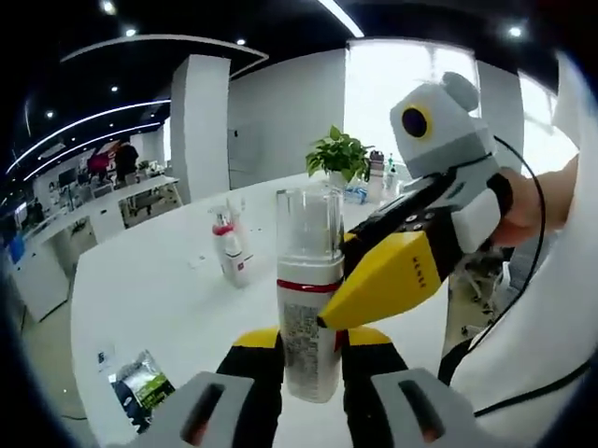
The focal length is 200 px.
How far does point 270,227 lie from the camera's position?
0.668 m

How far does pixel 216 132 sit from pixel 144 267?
257.3cm

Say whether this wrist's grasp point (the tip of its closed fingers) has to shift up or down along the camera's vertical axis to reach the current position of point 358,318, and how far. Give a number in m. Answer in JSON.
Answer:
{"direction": "up", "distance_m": 0.020}

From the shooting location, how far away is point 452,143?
91 millimetres

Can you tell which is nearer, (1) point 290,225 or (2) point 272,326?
(1) point 290,225

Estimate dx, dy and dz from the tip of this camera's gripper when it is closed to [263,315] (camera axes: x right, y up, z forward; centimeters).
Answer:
(-8.1, -9.2, 21.0)

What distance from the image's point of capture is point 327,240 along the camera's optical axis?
79 millimetres

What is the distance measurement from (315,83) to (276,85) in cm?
71.0

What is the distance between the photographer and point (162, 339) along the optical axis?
0.247 meters

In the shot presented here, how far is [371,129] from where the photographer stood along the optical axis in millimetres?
2087

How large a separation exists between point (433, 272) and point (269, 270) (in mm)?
422

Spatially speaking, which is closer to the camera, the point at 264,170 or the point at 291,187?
the point at 291,187

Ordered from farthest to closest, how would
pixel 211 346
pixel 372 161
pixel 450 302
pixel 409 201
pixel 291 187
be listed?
1. pixel 450 302
2. pixel 291 187
3. pixel 372 161
4. pixel 211 346
5. pixel 409 201

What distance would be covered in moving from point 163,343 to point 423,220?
1.318 feet

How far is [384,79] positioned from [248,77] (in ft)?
7.796

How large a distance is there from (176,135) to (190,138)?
0.346 metres

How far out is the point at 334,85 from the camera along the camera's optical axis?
2.024 m

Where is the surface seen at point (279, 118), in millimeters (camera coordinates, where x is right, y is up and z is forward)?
(-440, 1823, 2612)

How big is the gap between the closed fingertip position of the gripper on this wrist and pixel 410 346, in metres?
0.262

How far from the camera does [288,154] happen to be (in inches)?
109.81

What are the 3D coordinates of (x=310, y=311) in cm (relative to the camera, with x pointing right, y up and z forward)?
(0.1, -3.2, 8.1)

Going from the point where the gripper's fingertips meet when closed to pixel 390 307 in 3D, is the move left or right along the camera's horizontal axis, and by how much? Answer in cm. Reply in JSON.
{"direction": "right", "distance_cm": 3.3}

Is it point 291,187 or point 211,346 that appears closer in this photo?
point 211,346

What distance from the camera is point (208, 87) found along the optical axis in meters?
1.859

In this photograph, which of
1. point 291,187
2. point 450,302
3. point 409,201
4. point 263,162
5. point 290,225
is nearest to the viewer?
point 290,225

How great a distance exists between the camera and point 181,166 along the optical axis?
218.0 centimetres

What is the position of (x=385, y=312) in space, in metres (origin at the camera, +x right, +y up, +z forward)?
(0.029, -0.028, 0.066)
